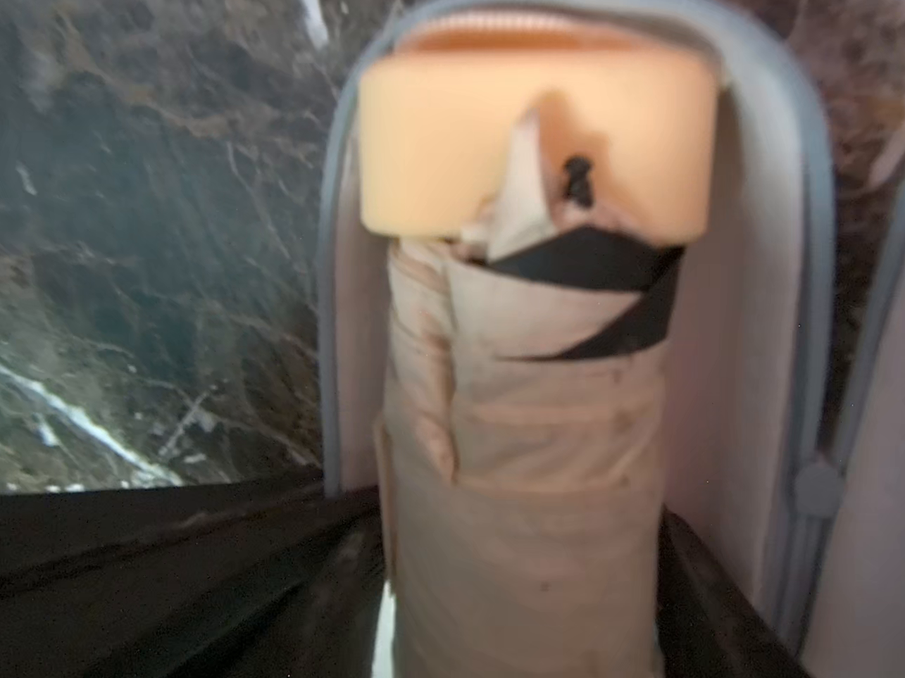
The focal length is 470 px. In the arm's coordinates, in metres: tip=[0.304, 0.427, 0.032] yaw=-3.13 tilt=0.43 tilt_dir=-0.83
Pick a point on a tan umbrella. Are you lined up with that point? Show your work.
Tan umbrella: pixel (522, 422)
Going straight down, the gripper lands at: (532, 499)
Gap right in the image ≈ 0.008 m (as if seen from straight overhead; perspective puts the point's pixel left of the landing spot)
Gap up in the image ≈ 0.036 m
Image right, in the arm's axes = (cos(yaw), sin(yaw)) = (cos(-3.13), sin(-3.13)) = (-1.000, -0.012)
Image up, in the arm's axes = (-sin(yaw), cos(yaw)) = (0.012, -1.000)
Move = gap right × image right + gap up × image up = 0.008 × (-1.000, -0.012) + 0.036 × (0.012, -1.000) = (-0.008, -0.036) m
New position = tip + move = (0.304, 0.427) + (-0.008, -0.036) = (0.296, 0.391) m
Distance to move = √((-0.008)² + (-0.036)²) = 0.037 m
Lined up (within 0.02 m)? 0.037 ≥ 0.02, so no
